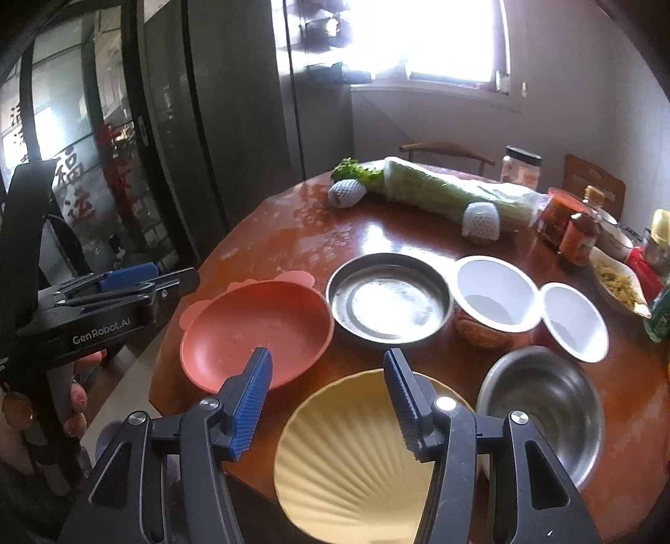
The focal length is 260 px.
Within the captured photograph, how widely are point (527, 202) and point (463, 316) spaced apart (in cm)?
28.7

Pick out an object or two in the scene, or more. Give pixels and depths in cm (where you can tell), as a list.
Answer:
- shallow steel dish (390, 299): 29.3 cm
- yellow shell-ribbed plate (356, 460): 16.5 cm
- deep steel bowl (545, 402)
- pink plate (256, 331): 26.8 cm
- round reddish tabletop (293, 243): 39.7 cm

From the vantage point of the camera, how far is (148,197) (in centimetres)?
127.8

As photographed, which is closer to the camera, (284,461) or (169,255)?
(284,461)

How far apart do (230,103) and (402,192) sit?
84.3 cm

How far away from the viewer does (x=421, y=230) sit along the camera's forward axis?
403 millimetres

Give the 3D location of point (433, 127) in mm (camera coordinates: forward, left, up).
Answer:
(1098, -542, 833)

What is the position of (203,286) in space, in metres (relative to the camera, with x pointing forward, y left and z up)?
(0.335, 0.180, 0.000)

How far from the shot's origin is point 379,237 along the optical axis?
39.4 centimetres

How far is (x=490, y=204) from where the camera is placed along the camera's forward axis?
0.327 m

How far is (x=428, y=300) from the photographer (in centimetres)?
28.6

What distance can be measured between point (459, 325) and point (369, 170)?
0.355 m

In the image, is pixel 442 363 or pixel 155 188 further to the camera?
pixel 155 188

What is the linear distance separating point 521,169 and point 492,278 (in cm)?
38.2

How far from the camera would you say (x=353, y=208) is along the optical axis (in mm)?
471

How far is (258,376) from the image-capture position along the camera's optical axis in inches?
3.85

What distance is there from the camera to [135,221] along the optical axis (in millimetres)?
1220

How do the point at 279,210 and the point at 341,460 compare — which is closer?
the point at 341,460
